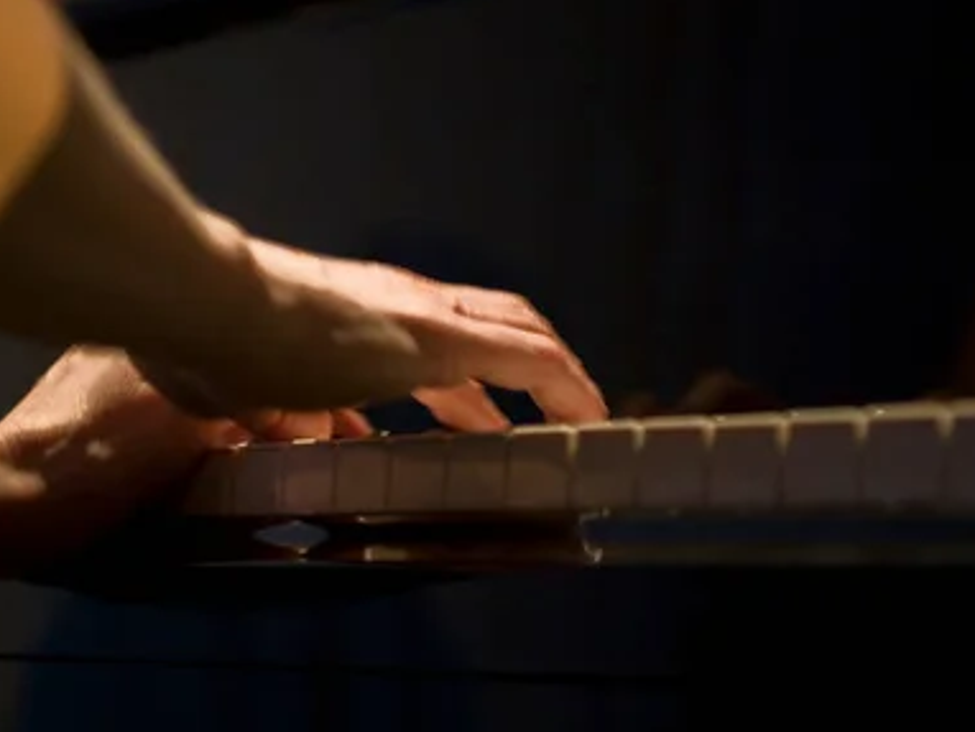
distance from camera to the white piano key at (x=907, y=455)?
727 millimeters
Measured side to side, is the white piano key at (x=907, y=455) larger than 10 millimeters? Return a boolean.
True
